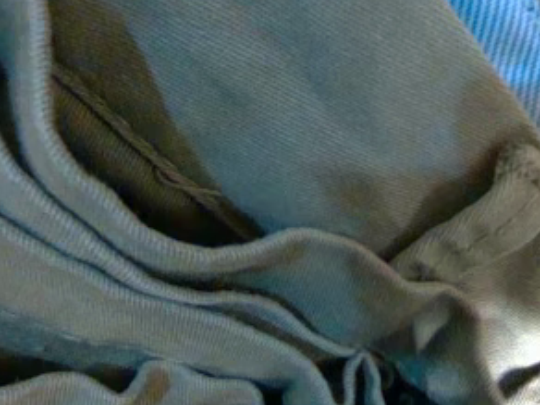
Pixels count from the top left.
### Tell me the distance from the viewpoint to pixel (433,41). I need it in m. Answer in JSON.
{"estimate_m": 0.072}

### Could you tell me how far apart pixel (265,306) and pixel (93,76) really are (m)? Answer in JSON.
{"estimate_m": 0.037}

### From where this photo was taken, how far away is pixel (180,293) (m)? Answer in JSON.
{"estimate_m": 0.085}

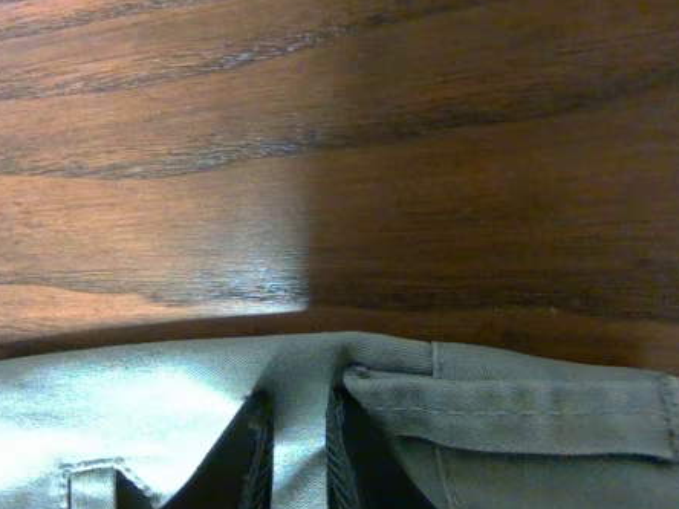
### Tell me the distance from the viewpoint to pixel (237,176). I need it in m. Answer in JSON.
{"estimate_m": 0.089}

### Could you tell me how far apart pixel (40,19) and pixel (444,220) really are (m)? Answer in JSON.
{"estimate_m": 0.083}

### From where this photo was taken, how far away is pixel (444,220) (m)? Answer in JSON.
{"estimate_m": 0.084}

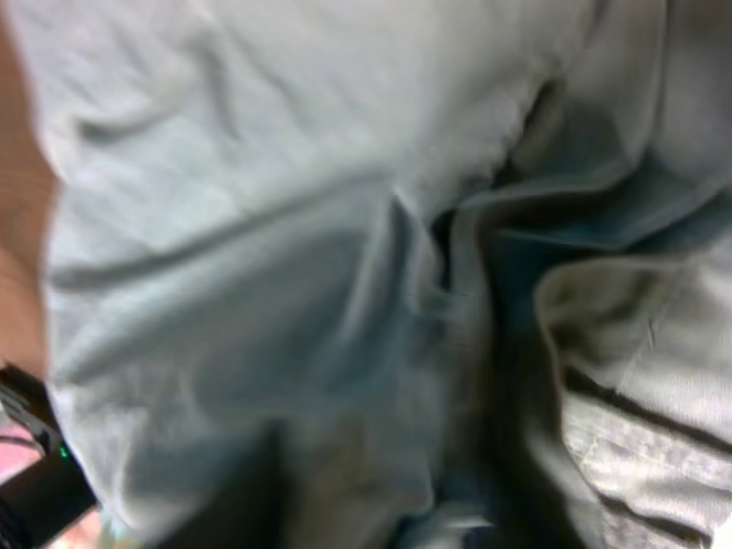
### Tell me the distance from the viewpoint to pixel (627,382). I need it in m. Answer in JSON.
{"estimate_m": 0.142}

### Could you tell me how far apart pixel (589,298) and pixel (443,139) really are (m)? Answer in JSON.
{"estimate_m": 0.061}

### From where this photo was taken, how far away is pixel (443,139) (m)? Answer in JSON.
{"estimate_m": 0.144}

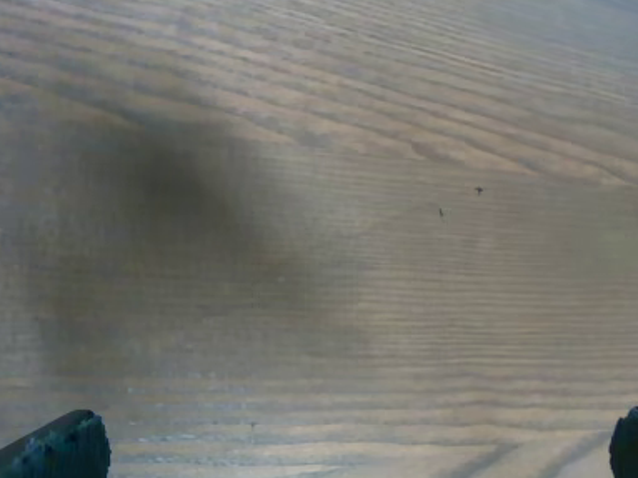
### Tell me the distance from the viewpoint to pixel (60,242). I need it in m. Answer in JSON.
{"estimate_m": 0.264}

### Could you tell me how far apart pixel (29,44) and pixel (455,330) really are (m)? Answer in JSON.
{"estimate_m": 0.279}

### From where this photo was taken, how far away is pixel (568,380) (m)? Answer in JSON.
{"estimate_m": 0.333}

